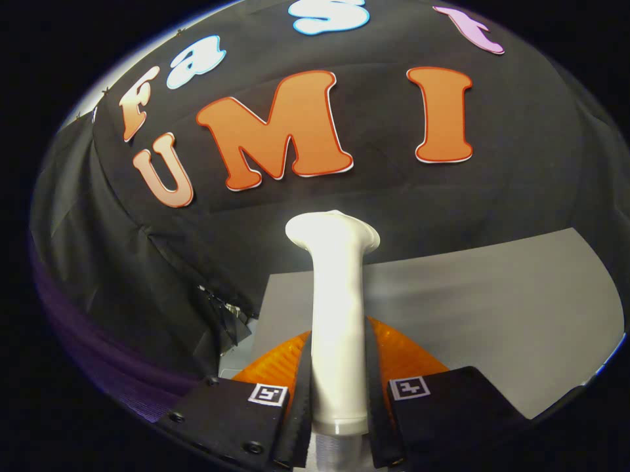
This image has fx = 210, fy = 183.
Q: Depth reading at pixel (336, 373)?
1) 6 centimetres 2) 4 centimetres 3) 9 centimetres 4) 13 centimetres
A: 3
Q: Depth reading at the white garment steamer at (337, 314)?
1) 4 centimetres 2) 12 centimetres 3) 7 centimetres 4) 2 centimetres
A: 2
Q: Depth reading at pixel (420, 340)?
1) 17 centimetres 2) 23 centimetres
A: 1
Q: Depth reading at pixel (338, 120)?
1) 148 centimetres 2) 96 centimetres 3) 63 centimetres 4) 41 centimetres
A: 4
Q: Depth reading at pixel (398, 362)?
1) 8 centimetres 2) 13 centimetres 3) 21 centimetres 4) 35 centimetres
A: 1
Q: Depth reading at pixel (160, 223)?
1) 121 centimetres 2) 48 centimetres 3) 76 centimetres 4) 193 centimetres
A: 3
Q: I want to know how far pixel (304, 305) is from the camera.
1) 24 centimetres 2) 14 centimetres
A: 1
